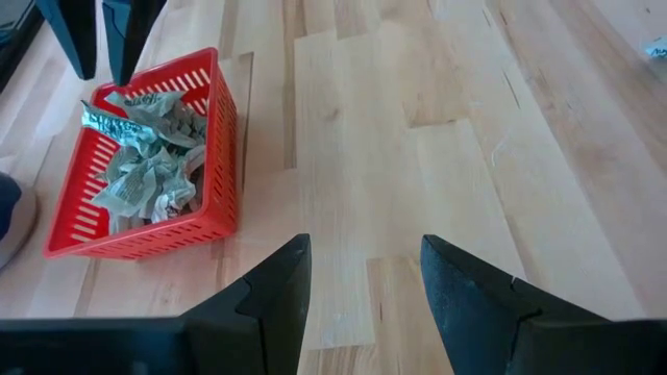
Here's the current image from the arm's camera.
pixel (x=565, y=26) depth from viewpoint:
10.2 in
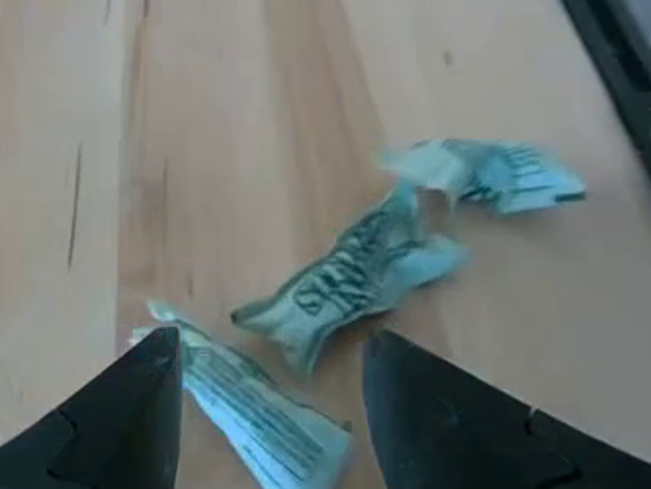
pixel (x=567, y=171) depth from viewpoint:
6.5 in
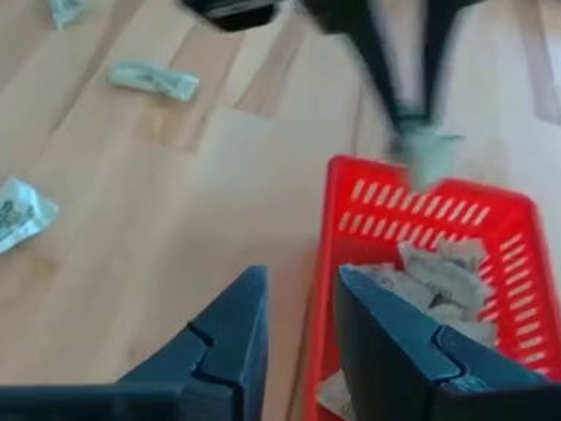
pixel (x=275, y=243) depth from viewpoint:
10.8 in
